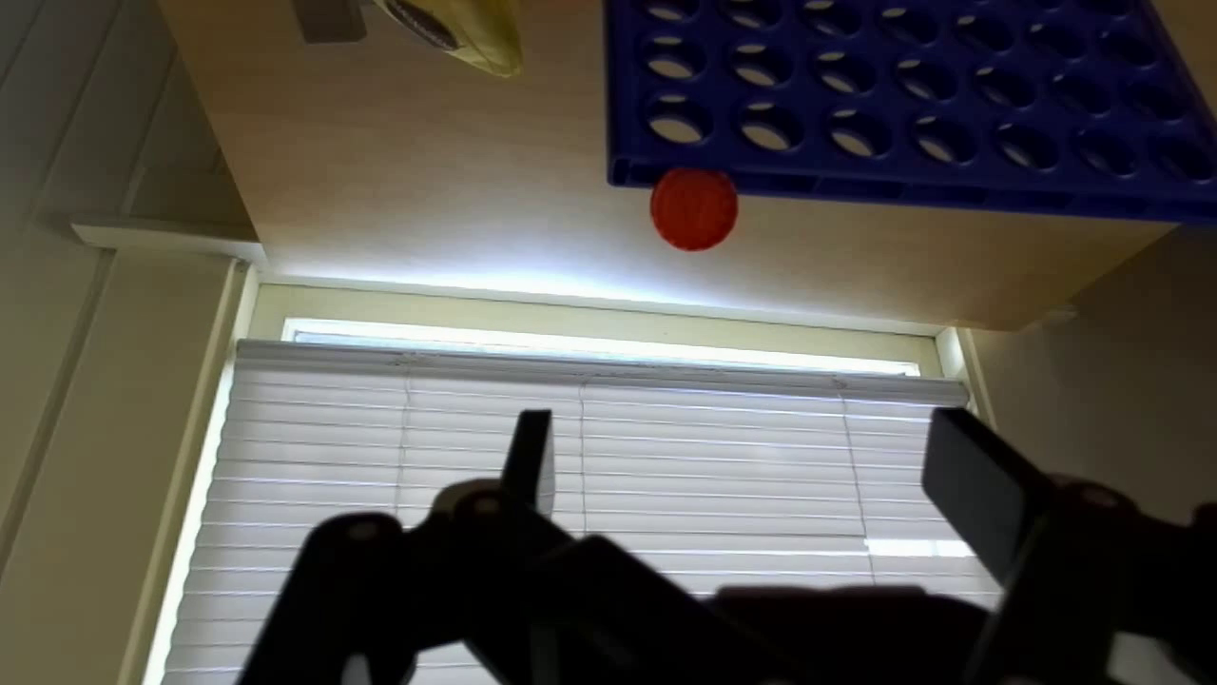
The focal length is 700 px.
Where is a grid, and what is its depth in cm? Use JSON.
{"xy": [891, 105], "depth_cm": 27.2}
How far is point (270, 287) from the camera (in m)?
0.804
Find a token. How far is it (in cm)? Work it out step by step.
Pixel: (693, 209)
Endpoints: (649, 210), (738, 210)
Span in the image = 738 - 649 = 89 px
True span ~ 3.1 cm
Distance from the camera = focal length * true span / span in the image = 700 * 3.1 / 89 = 24.4 cm
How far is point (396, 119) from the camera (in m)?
0.558
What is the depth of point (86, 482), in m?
0.646
